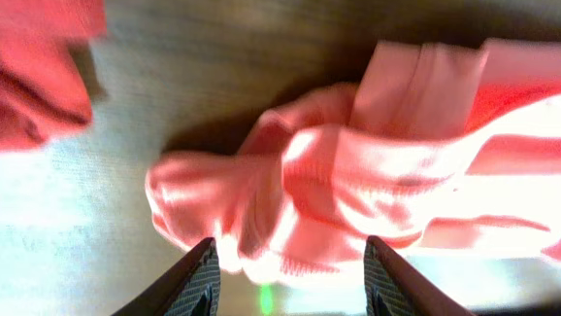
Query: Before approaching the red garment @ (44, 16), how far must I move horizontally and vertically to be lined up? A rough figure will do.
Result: Left: 57 millimetres, then up: 67 millimetres
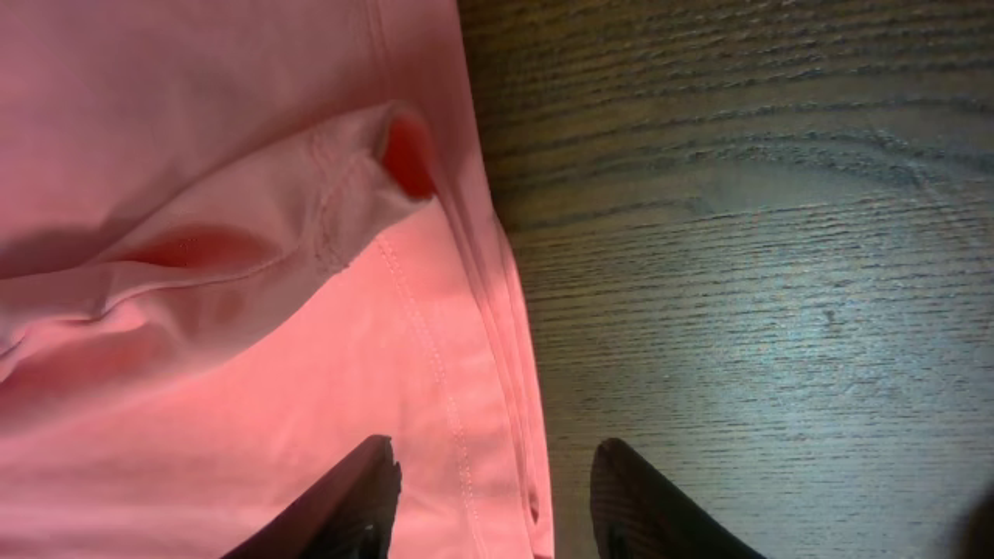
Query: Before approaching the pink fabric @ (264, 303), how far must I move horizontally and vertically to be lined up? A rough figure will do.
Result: Left: 64 millimetres, then up: 6 millimetres
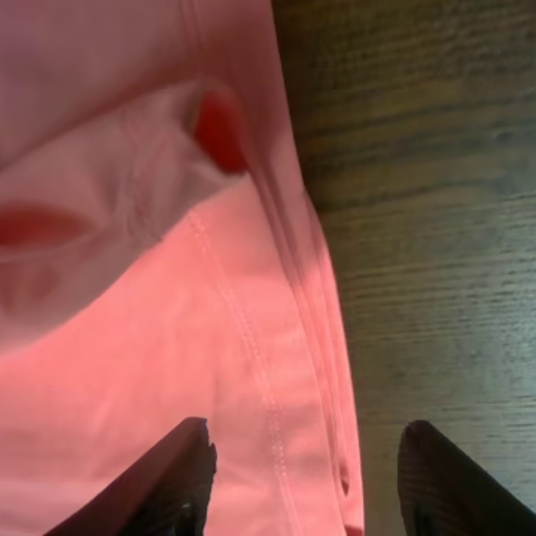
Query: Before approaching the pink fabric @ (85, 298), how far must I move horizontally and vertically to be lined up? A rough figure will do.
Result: Left: 64 millimetres, then up: 4 millimetres
